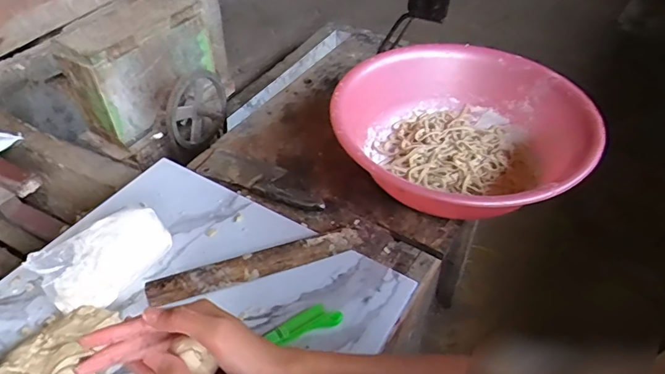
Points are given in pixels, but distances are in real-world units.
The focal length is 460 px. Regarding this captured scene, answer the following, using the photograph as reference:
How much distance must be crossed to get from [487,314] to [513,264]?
0.708 ft

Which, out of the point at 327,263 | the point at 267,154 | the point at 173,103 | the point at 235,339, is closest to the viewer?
the point at 235,339

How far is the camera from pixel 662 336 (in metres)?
1.441

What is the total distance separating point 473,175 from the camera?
2.510ft

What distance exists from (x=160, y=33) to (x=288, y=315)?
0.795 m

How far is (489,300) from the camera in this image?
1550 mm

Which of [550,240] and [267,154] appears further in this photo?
[550,240]

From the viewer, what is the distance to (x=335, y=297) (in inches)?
24.15

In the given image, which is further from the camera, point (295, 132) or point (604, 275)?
point (604, 275)

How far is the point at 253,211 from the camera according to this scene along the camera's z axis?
72.6 cm

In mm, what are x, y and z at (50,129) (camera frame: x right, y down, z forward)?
(-1057, -216, 1734)

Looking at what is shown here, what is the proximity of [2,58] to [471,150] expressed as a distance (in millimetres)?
1577

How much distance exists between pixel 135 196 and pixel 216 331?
1.654ft

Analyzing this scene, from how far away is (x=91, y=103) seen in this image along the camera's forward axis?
3.458 feet

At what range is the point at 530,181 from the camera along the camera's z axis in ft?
2.542

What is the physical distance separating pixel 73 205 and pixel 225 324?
1103 millimetres

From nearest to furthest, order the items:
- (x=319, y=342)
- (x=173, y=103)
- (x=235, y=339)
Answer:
1. (x=235, y=339)
2. (x=319, y=342)
3. (x=173, y=103)

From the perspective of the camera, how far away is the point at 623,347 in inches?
54.94

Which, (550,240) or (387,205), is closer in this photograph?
(387,205)

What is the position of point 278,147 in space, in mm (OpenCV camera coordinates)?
(-100, -73, 853)

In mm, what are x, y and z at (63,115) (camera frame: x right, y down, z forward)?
(-1016, -270, 1748)

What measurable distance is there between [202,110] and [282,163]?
42.4 cm

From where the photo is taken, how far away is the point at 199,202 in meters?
0.738
